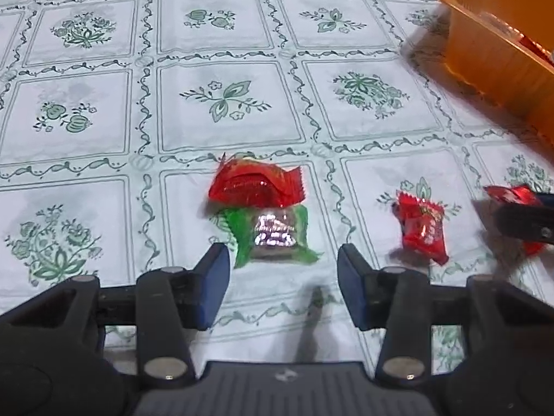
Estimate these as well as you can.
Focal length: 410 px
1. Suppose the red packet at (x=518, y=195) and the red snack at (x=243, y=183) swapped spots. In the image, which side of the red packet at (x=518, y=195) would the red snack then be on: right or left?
right
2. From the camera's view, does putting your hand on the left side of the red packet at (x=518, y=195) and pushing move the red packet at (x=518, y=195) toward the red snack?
no
